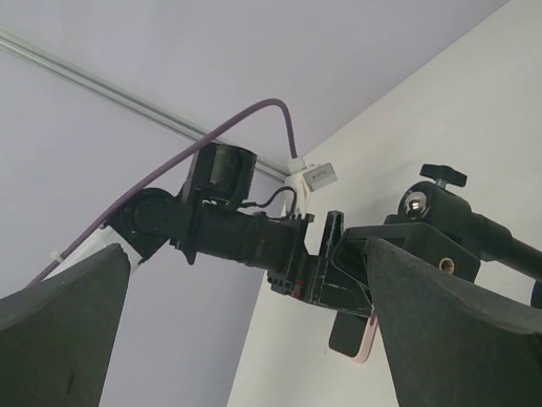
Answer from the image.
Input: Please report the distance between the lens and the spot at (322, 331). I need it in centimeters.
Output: 57.1 centimeters.
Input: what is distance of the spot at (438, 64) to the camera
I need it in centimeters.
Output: 59.1 centimeters.
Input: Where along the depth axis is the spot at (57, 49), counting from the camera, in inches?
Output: 32.0 inches.
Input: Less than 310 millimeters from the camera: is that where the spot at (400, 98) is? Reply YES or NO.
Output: NO.
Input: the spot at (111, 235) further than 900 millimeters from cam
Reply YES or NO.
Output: NO.
